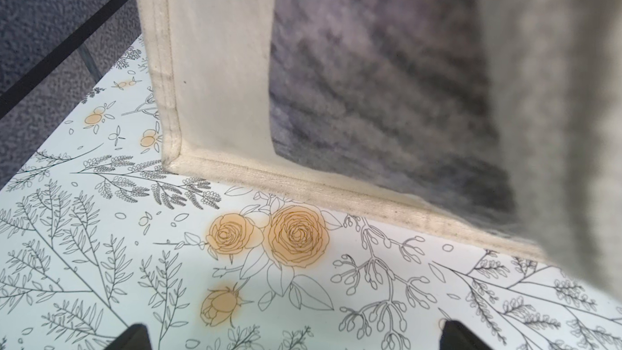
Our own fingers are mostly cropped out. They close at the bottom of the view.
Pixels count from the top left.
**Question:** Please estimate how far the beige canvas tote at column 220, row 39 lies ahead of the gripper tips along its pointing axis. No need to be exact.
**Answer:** 0.08 m

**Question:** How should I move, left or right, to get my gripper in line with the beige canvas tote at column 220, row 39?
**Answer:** left

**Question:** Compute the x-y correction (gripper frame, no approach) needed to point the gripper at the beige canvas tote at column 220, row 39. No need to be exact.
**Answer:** left 0.03 m and up 0.07 m

